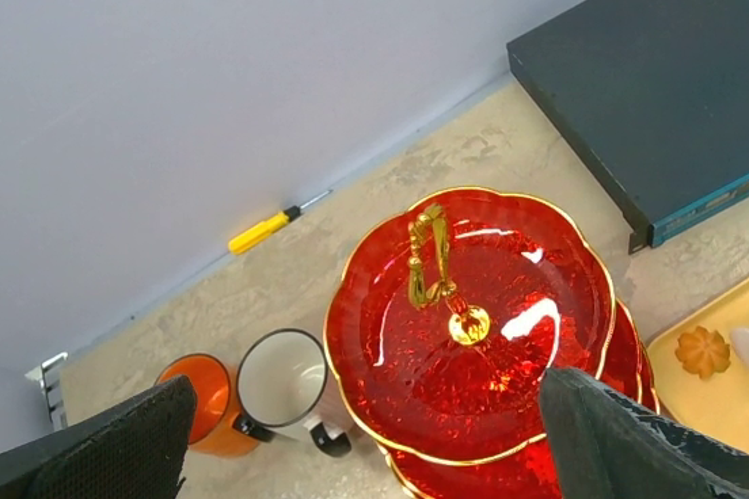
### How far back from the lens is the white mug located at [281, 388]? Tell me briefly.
Roughly 54.0 centimetres.

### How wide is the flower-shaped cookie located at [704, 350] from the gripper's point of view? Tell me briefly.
4.0 centimetres

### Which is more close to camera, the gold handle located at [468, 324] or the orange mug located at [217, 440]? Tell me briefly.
The gold handle is closer to the camera.

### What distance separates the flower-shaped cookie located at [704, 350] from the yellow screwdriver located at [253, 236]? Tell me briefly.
Looks like 50.3 centimetres.

